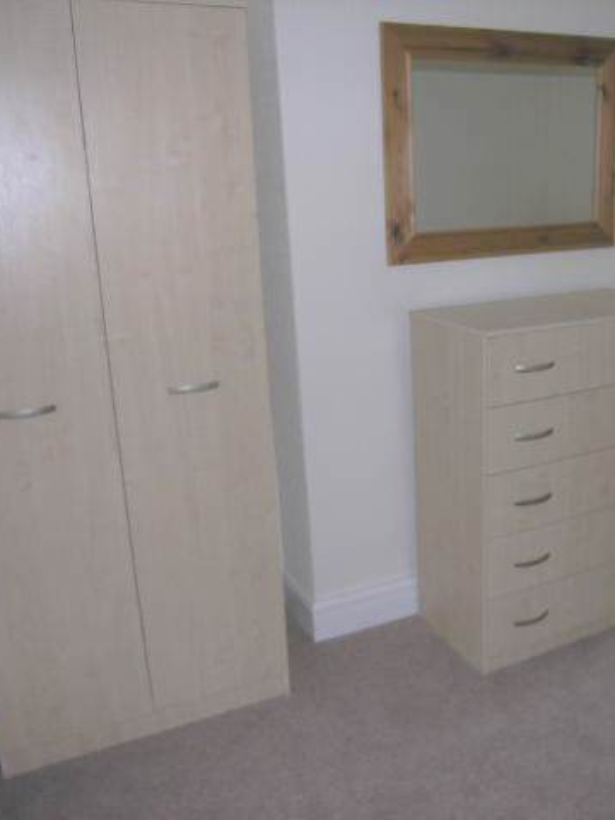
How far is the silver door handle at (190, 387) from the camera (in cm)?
186.2
